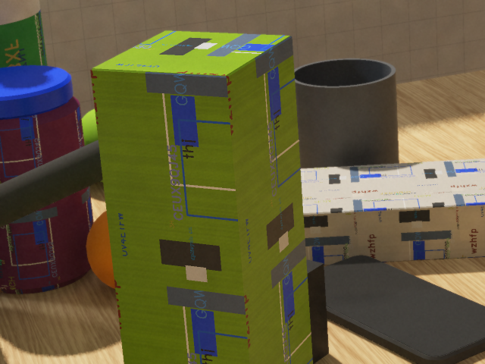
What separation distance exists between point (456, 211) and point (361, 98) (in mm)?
130

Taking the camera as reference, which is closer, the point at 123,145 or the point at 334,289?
the point at 123,145

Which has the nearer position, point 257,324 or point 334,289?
point 257,324

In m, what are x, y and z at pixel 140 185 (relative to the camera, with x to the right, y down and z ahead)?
(-0.048, 0.002, 0.660)

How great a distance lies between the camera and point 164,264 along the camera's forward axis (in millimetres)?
669

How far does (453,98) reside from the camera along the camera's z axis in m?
1.262

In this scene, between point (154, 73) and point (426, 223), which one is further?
point (426, 223)

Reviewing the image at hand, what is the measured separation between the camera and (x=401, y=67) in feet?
5.073

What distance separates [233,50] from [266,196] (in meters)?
0.071

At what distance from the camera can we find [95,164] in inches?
30.64

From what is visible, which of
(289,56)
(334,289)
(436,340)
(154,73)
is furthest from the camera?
(334,289)

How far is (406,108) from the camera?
124.2cm

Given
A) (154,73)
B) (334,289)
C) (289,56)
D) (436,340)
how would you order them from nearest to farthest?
1. (154,73)
2. (289,56)
3. (436,340)
4. (334,289)

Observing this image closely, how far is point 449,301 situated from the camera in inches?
33.12

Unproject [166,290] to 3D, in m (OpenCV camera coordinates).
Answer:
(-0.037, 0.052, 0.674)

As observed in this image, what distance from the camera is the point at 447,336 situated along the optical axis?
2.617 feet

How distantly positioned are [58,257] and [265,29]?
2.059 ft

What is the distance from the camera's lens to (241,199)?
644 mm

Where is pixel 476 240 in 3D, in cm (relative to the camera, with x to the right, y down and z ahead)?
(15.3, 3.8, 91.6)

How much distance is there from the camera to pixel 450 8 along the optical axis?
1.543m

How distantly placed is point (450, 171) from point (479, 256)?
0.075 m

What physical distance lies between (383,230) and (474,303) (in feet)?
0.332

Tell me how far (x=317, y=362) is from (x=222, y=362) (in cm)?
13.5
